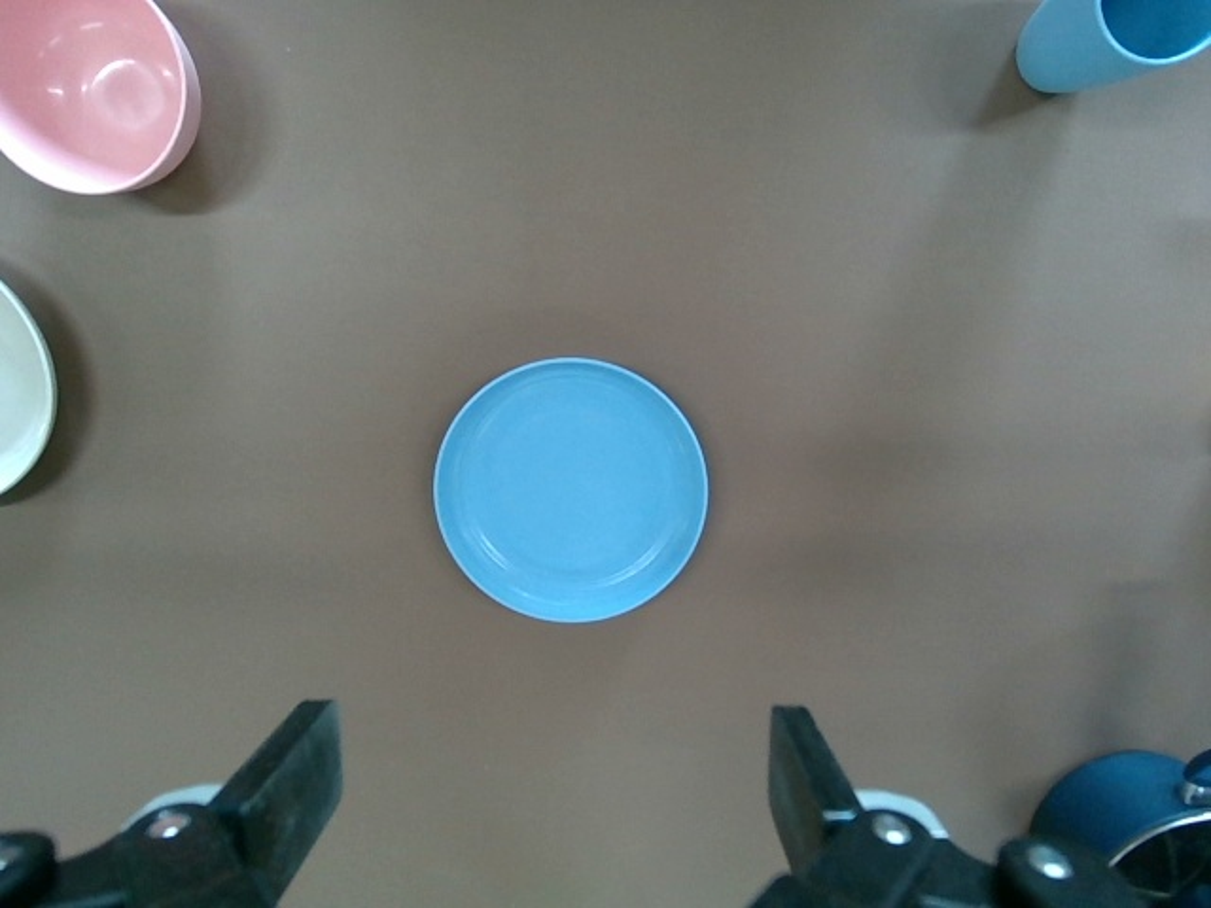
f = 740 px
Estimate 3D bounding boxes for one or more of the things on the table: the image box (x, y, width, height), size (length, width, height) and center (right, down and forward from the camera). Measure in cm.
- blue plate: [435, 358, 273, 264]; [19.4, 19.4, 1.5]; [-2.5, 2.9, 54.7] cm

